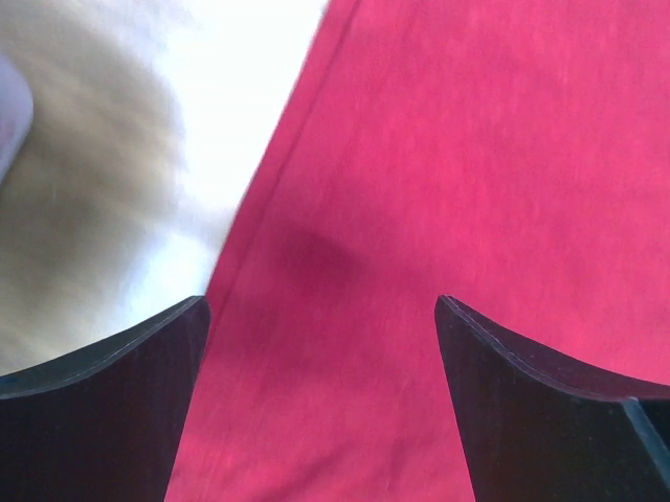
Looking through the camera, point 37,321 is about 18.1 centimeters away.
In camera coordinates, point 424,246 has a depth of 19.6 centimeters.
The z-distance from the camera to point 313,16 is 17.6 centimeters.
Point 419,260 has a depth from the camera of 19.7 centimeters.
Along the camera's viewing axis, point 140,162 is 17.7 centimeters out.
